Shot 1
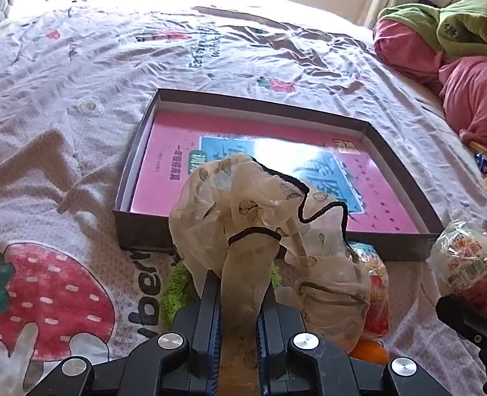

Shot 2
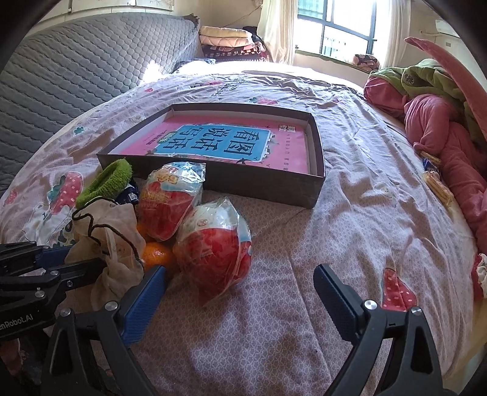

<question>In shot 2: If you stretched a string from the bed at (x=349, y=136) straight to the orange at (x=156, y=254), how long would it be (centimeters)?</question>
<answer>It comes to 37.8 centimetres.</answer>
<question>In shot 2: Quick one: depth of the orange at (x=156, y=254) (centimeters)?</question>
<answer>Roughly 12.6 centimetres.</answer>
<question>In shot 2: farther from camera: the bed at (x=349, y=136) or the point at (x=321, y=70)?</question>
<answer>I think the point at (x=321, y=70).</answer>
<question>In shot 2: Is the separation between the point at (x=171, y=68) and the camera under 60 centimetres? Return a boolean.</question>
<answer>false</answer>
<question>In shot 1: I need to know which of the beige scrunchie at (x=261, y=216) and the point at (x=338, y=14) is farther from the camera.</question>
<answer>I'd go with the point at (x=338, y=14).</answer>
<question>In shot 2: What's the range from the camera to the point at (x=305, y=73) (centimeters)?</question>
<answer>Roughly 86.5 centimetres from the viewpoint.</answer>
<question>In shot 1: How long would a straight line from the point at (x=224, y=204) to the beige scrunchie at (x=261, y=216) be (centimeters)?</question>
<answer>About 1.4 centimetres apart.</answer>
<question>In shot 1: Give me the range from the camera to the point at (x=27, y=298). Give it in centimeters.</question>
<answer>The point at (x=27, y=298) sits about 16.7 centimetres away.</answer>
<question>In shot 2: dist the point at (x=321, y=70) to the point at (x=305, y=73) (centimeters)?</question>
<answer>178.4 centimetres or so.</answer>
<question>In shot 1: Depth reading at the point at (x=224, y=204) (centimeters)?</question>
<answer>Depth: 11.2 centimetres.</answer>
